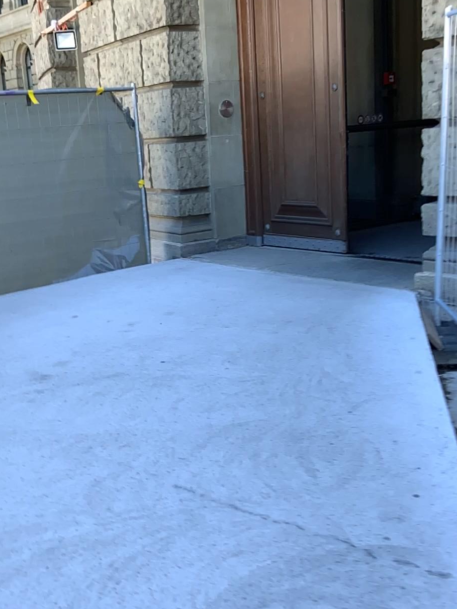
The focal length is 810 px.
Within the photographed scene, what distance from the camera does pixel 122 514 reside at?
301 centimetres

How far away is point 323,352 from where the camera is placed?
15.3 feet

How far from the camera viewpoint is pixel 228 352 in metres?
4.79

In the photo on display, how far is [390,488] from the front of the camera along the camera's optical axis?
10.2ft

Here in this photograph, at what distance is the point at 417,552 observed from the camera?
8.79ft

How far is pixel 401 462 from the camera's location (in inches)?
130

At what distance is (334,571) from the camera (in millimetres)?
2600

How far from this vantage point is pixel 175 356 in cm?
480

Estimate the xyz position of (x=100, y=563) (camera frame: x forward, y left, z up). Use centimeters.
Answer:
(270, 43, -87)

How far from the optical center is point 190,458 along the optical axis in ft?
11.3
